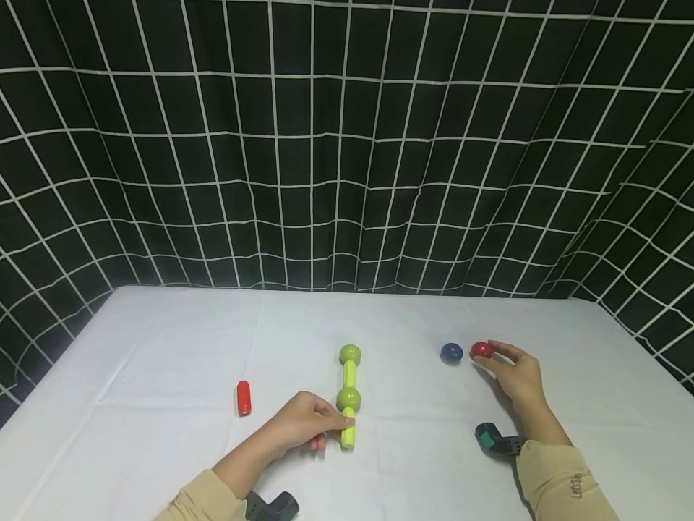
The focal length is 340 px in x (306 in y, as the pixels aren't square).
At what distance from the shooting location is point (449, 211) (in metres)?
0.622

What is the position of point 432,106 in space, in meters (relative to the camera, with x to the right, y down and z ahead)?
(0.121, -0.245, 0.499)

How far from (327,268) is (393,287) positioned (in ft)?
0.506

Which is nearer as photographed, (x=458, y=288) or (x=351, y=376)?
(x=351, y=376)

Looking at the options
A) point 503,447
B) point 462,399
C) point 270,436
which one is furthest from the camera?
point 462,399

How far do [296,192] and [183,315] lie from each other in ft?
1.042

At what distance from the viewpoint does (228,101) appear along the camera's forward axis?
0.464m

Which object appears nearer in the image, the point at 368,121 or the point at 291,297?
the point at 368,121

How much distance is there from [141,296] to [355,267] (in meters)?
0.420

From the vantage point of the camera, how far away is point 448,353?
0.575m

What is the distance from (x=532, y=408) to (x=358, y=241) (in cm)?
38.3

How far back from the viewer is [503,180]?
1.923ft

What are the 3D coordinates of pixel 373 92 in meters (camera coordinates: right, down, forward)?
(0.035, -0.253, 0.470)

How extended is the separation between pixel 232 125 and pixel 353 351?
41.7 cm

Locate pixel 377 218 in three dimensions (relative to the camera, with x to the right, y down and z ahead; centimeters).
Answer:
(5.2, -8.2, 60.4)

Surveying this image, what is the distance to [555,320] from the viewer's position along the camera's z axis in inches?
27.12

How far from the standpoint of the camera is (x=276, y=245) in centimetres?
66.0

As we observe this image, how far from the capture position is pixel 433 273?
70.8 centimetres

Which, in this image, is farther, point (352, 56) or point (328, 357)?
point (328, 357)

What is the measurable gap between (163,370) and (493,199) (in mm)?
619

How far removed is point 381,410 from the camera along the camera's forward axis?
19.66 inches

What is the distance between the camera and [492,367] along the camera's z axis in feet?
1.771

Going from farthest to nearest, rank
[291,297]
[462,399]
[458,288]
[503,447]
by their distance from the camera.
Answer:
[458,288], [291,297], [462,399], [503,447]
